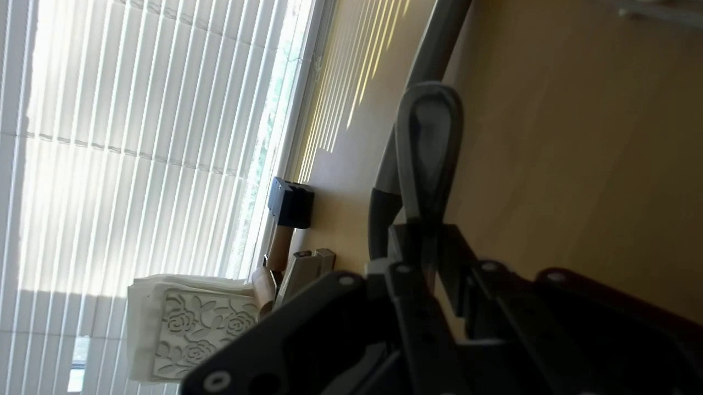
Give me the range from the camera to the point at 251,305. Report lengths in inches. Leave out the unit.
23
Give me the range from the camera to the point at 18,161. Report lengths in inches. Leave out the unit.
22
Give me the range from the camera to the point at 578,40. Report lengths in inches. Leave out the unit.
7
